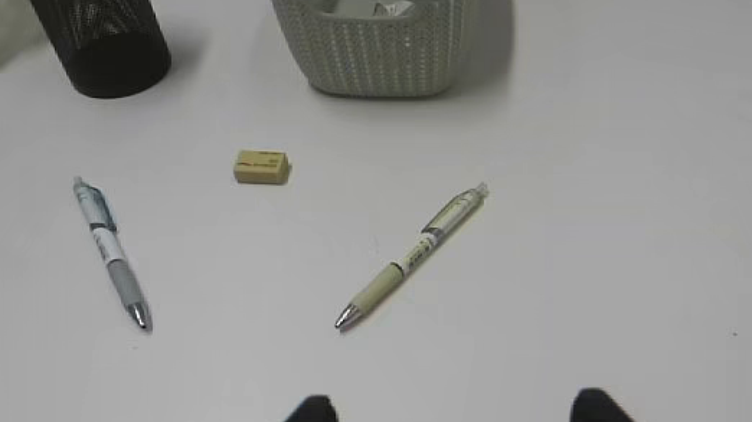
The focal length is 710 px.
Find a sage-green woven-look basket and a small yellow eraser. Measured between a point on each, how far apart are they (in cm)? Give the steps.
Sage-green woven-look basket: at (386, 43), depth ~ 48.7 cm
Small yellow eraser: at (262, 167), depth ~ 47.8 cm
Offset in the image plane ~ 12.0 cm
Depth offset = 48.7 - 47.8 = 0.9 cm
Distance = sqrt(offset in the image plane**2 + depth offset**2) = sqrt(12.0**2 + 0.9**2) = 12.0 cm
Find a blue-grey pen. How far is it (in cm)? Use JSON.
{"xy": [110, 252], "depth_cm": 43.3}
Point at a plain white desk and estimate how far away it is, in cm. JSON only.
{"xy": [677, 271], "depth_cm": 43.4}
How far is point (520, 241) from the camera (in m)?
0.449
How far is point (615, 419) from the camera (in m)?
0.107
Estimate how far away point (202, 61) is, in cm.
56.8
